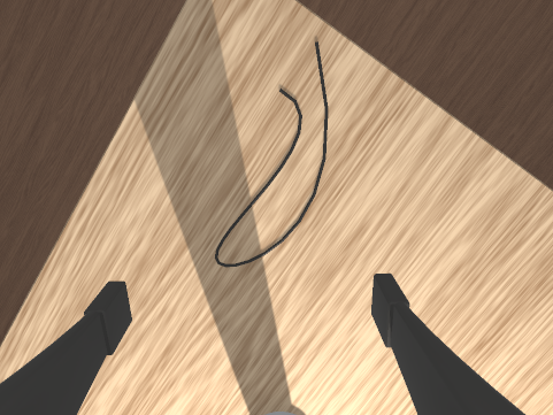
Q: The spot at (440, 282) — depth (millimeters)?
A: 457 millimeters
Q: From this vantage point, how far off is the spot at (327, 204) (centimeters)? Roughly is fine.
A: 42 centimeters
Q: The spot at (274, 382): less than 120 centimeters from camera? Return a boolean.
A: true
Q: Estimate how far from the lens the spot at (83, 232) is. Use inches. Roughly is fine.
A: 17 inches
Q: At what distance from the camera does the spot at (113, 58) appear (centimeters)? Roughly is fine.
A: 96 centimeters
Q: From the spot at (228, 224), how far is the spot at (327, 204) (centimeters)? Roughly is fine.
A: 12 centimeters
